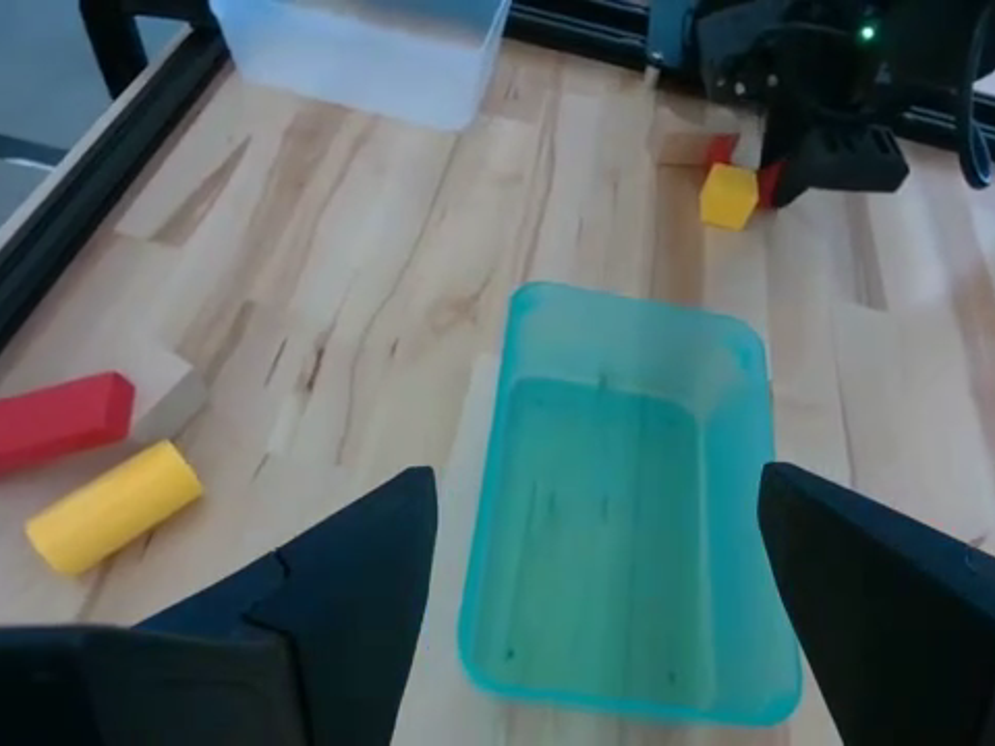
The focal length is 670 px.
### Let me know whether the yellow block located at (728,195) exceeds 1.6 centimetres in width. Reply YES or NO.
YES

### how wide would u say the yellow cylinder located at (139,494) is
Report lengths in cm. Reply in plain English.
Probably around 2.8 centimetres.

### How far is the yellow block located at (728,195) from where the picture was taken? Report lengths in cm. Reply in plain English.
That's 46.0 centimetres.

